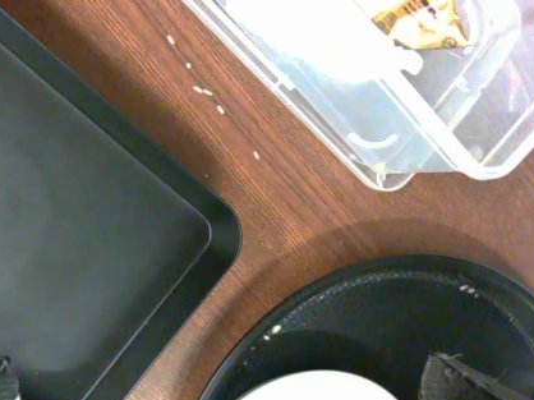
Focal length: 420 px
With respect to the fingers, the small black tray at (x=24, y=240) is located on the left.
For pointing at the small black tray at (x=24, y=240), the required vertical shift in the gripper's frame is down.
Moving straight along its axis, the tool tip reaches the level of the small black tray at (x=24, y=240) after 15.3 cm.
